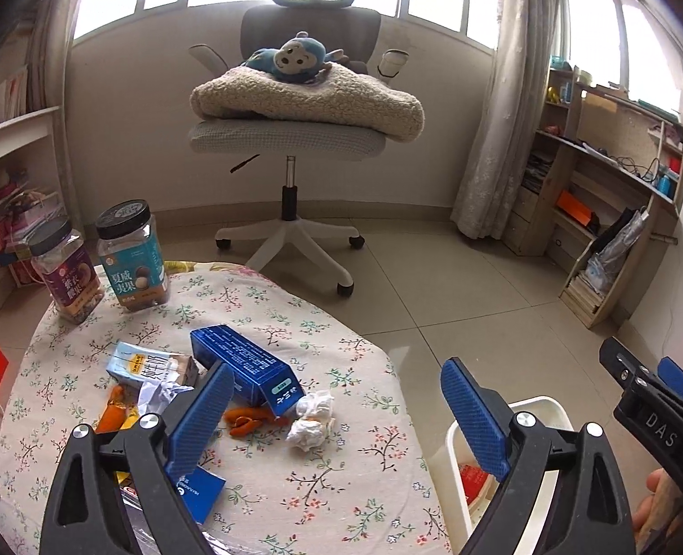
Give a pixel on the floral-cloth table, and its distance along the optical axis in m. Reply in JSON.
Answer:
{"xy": [334, 481], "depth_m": 0.220}

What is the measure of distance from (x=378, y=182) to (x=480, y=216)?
53.9cm

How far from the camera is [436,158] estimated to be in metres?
1.302

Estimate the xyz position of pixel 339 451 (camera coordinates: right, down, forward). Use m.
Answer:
(-0.001, 0.182, 0.249)

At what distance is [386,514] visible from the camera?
7.57 inches

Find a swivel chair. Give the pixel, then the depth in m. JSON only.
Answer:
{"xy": [294, 139], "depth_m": 0.537}

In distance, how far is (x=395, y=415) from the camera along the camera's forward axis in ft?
0.949

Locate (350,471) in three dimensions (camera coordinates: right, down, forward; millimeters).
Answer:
(10, 195, 231)

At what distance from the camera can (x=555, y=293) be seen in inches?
42.36

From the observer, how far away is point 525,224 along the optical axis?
125.4 cm

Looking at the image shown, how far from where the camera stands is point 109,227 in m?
0.277

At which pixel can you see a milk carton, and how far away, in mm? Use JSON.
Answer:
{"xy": [141, 366], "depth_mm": 257}

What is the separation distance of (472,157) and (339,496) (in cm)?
141.2

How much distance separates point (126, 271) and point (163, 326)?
0.336ft

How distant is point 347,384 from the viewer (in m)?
0.321

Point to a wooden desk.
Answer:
(613, 193)

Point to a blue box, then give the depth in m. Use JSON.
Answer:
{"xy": [240, 364], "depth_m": 0.262}

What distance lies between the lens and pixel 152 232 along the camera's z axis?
338mm

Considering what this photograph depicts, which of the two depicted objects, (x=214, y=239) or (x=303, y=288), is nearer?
(x=303, y=288)

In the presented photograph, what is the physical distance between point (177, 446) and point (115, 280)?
0.394m

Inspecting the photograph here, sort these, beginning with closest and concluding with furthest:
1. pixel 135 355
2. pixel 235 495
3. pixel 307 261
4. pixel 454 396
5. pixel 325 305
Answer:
pixel 454 396
pixel 235 495
pixel 135 355
pixel 325 305
pixel 307 261

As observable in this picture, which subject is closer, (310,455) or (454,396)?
(454,396)
